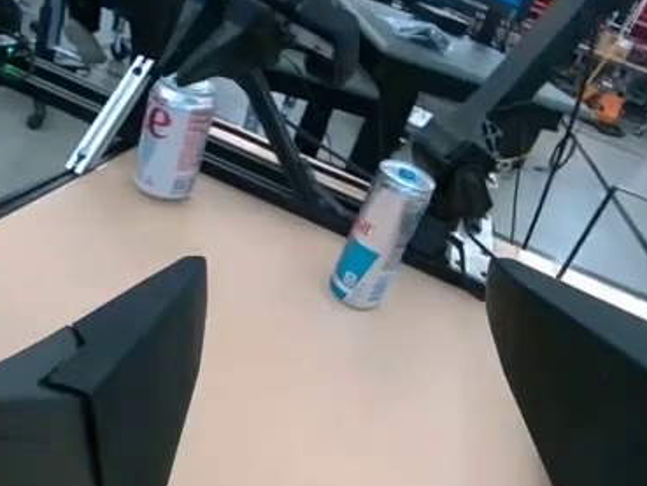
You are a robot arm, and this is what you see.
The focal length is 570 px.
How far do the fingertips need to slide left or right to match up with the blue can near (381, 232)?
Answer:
right 6.8 cm
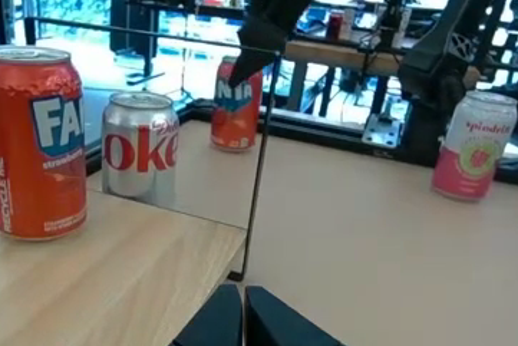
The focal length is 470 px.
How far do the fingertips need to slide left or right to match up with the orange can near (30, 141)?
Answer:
left 11.5 cm
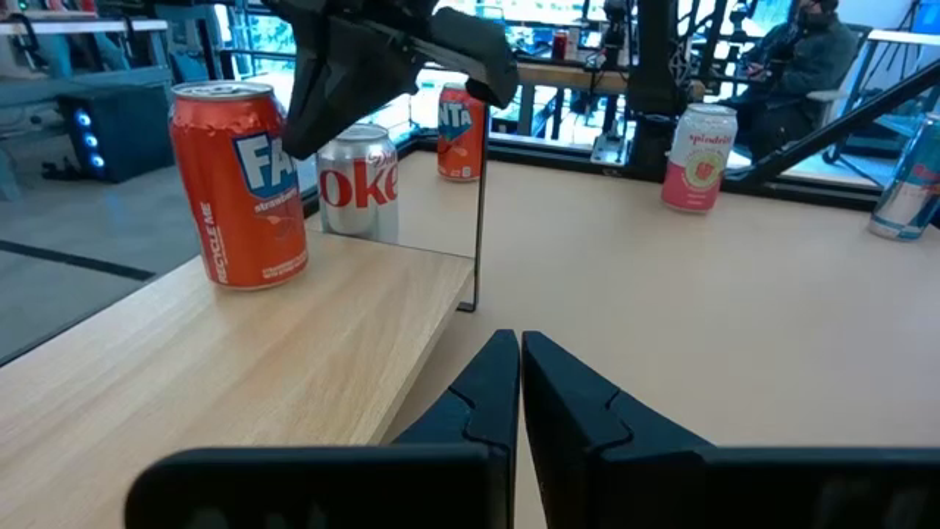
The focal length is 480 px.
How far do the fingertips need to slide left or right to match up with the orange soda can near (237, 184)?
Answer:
left 15.0 cm
